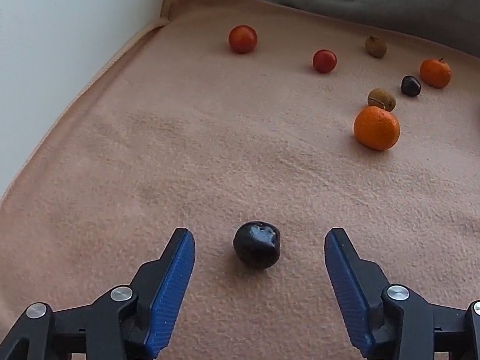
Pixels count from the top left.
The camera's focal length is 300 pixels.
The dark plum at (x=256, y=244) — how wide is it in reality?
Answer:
23 mm
